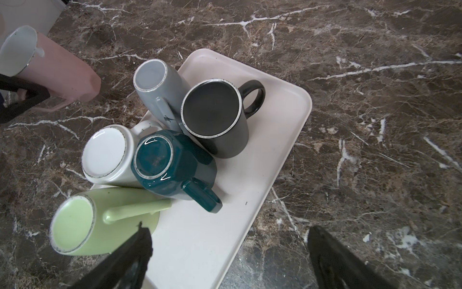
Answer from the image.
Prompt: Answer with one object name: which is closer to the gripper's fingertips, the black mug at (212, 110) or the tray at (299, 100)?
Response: black mug

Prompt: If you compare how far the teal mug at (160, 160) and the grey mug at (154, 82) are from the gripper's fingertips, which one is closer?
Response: teal mug

